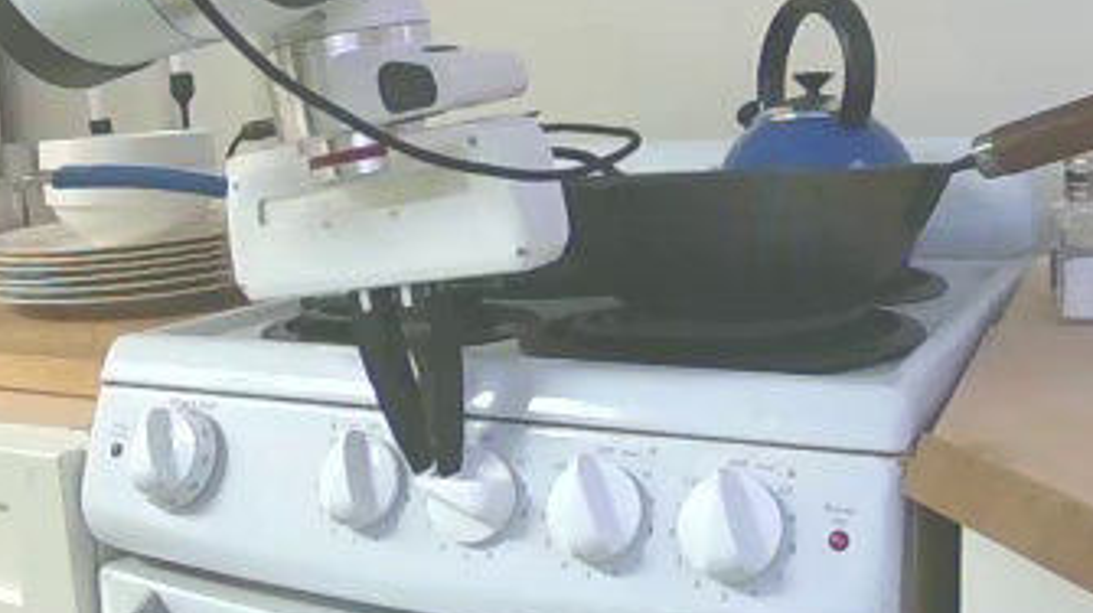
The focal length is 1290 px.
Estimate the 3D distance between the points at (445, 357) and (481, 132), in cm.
13.0
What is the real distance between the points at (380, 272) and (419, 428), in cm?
8.3
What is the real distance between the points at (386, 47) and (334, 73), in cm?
2.8
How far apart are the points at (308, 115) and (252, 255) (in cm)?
11.0
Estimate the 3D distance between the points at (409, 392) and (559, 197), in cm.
13.4
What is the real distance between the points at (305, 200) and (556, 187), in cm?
13.9
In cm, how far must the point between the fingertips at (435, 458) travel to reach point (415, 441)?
1.5
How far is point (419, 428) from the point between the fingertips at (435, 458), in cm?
2.2
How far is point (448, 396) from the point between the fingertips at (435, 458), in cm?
3.5
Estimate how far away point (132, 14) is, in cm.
54.8
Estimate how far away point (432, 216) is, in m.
0.62
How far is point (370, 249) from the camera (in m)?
0.64
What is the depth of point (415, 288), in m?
0.64
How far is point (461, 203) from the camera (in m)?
0.60
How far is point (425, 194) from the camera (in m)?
0.62
